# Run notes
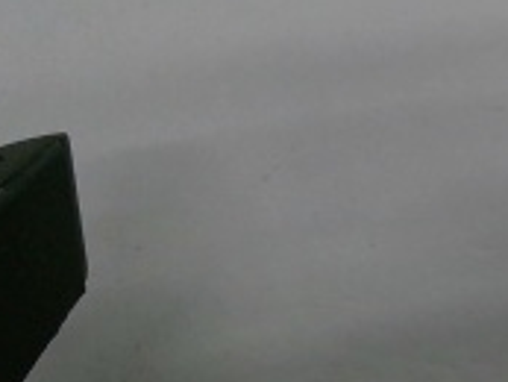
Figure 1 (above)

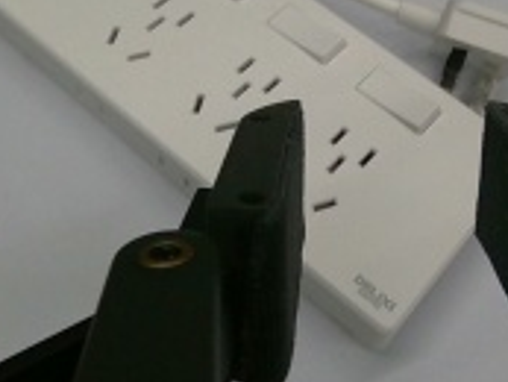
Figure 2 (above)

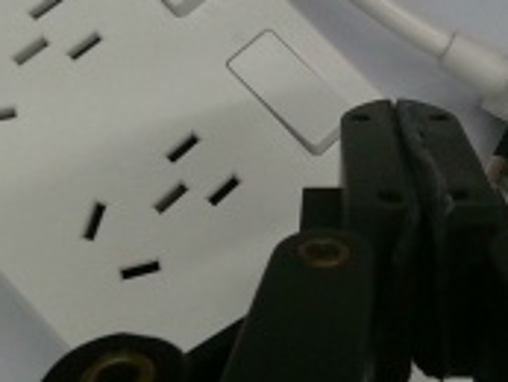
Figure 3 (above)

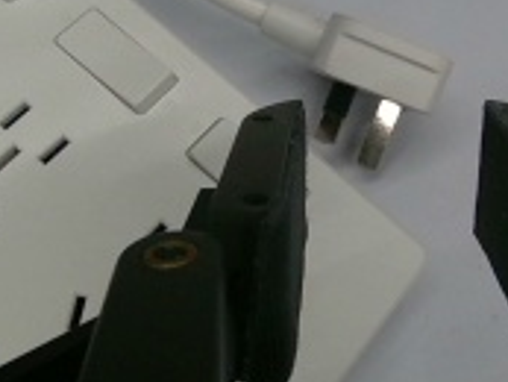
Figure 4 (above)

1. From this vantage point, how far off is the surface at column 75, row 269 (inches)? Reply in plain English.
Maybe 6.1 in.
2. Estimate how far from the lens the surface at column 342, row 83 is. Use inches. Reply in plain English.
6.9 in.
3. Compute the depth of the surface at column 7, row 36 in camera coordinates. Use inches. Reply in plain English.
Somewhere near 6.6 in.
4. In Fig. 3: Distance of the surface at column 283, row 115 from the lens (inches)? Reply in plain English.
Roughly 5.6 in.
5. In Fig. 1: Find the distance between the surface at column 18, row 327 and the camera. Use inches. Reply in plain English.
The depth is 3.1 in.
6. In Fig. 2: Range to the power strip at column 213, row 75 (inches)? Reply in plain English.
Roughly 9.2 in from the viewpoint.
